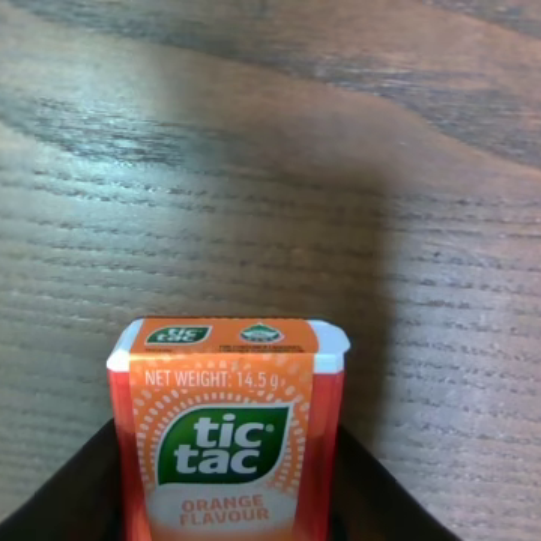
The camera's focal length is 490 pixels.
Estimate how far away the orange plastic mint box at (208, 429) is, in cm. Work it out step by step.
Real size ≈ 3.4 cm
Edge pixels: (117, 429), (335, 429)
Apparent size = 335 − 117 = 218 px
Distance from the camera = focal length × real size / apparent size = 490 × 3.4 / 218 = 7.6 cm
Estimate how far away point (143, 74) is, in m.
0.08
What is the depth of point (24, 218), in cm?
8.4
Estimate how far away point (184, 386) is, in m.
0.07
